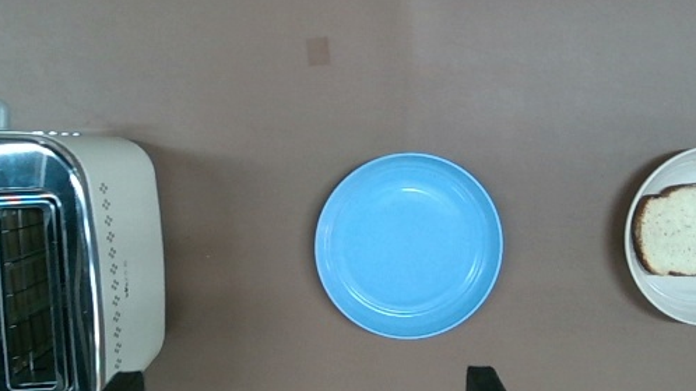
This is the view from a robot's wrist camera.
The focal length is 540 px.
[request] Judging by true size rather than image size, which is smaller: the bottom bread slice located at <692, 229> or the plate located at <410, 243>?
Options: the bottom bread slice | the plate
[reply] the bottom bread slice
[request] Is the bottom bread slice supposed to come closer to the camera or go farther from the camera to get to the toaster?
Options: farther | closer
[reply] closer
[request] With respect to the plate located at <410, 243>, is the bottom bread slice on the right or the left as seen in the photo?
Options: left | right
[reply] right
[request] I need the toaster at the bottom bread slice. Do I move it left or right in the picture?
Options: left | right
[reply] right
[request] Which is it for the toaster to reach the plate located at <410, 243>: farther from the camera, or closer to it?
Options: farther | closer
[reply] farther
